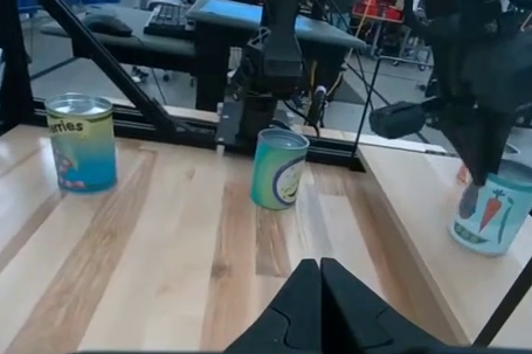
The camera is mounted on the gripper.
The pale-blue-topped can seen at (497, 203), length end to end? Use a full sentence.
Physically, the pale-blue-topped can seen at (497, 203) is about 9.7 centimetres in length.
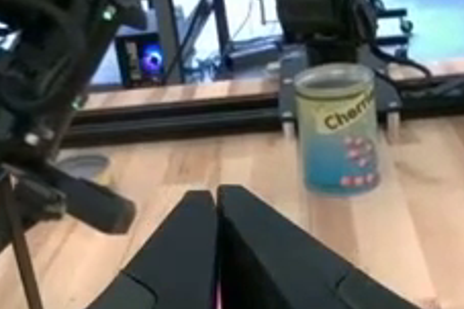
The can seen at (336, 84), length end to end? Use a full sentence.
Physically, the can seen at (336, 84) is about 11.1 centimetres in length.
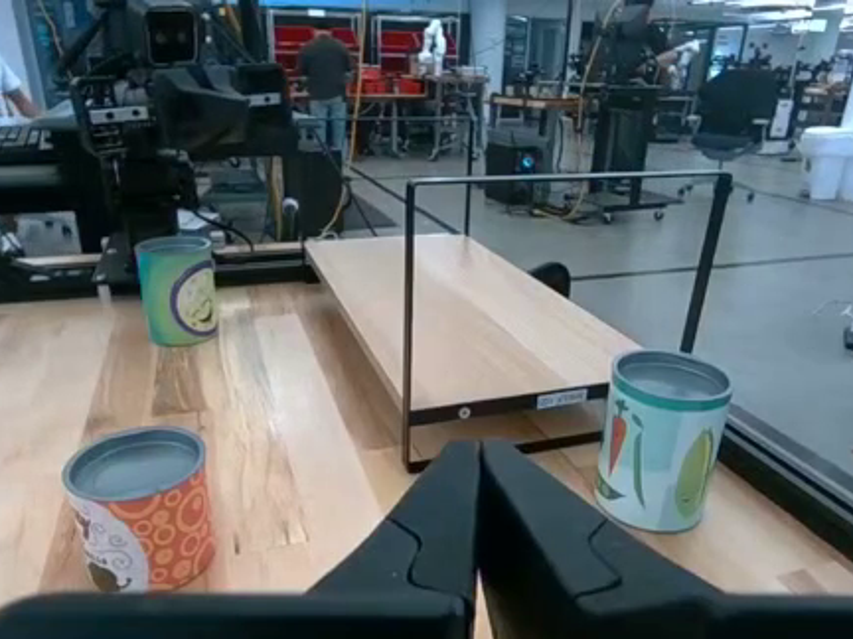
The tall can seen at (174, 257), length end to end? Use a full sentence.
Physically, the tall can seen at (174, 257) is about 9.8 centimetres in length.
